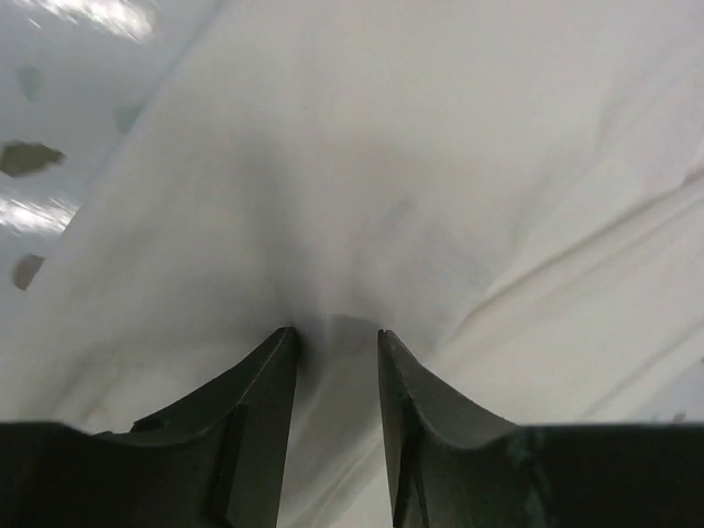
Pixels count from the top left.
- What is the depth separation between point <573, 495> and point <395, 144>, the farther of the two (cm)? A rough figure will do. Digits only.
= 11
- Find the real distance, not the image one, between point <395, 144> and point <573, 495>. Give it in cm. A rough figure will do. Digits only.
= 13
- I want to know how far point <578, 167> is from the camera. Give it in cm. A rough figure will do. Digits only.
= 17
- Report the depth difference of point <539, 198> with respect to point <342, 53>. Give it in cm. A rough figure will do. Digits only.
= 3
- How far back from the lens is point <570, 270> (cm)? A rough figure will do. Digits only.
= 18
- How much distance lies between point <342, 53> and point <578, 167>, point to point (cm)? A rough figure will do. Digits only.
= 10
